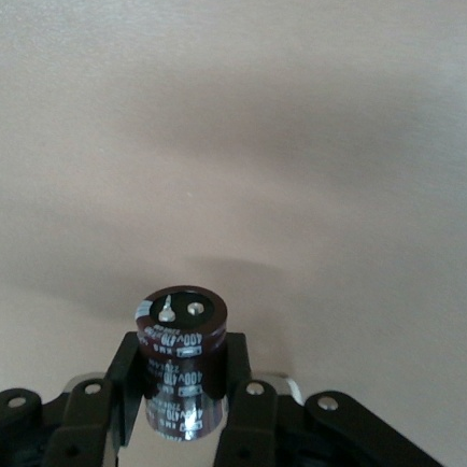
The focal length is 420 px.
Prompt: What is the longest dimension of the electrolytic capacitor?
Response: ~5.3 centimeters.

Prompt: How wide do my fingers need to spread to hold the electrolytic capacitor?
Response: ~2.7 centimeters.

